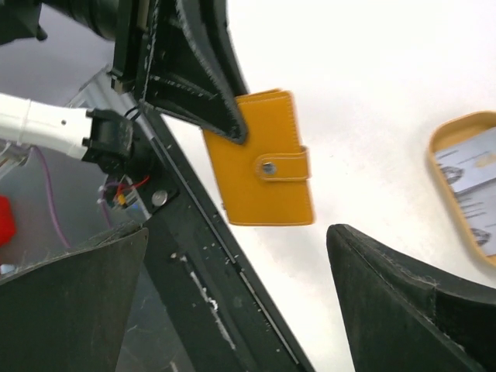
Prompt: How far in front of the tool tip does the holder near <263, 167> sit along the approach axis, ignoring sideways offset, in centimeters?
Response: 8.6

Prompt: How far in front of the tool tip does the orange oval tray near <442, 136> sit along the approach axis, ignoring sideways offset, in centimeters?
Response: 24.6

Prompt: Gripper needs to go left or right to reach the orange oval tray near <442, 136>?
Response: right

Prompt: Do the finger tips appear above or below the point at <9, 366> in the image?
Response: above

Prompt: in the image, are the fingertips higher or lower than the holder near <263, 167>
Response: lower

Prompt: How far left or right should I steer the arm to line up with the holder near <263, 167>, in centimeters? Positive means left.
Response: -1.9

